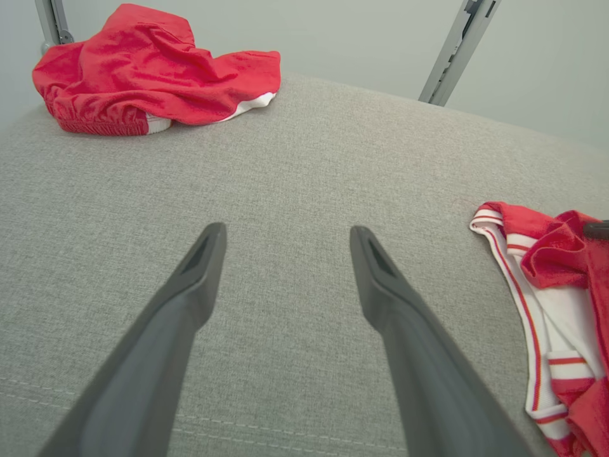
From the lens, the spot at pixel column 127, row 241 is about 19.9cm away.
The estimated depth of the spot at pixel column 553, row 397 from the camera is 20.2cm.
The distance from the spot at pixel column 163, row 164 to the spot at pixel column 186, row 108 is 6.6cm.
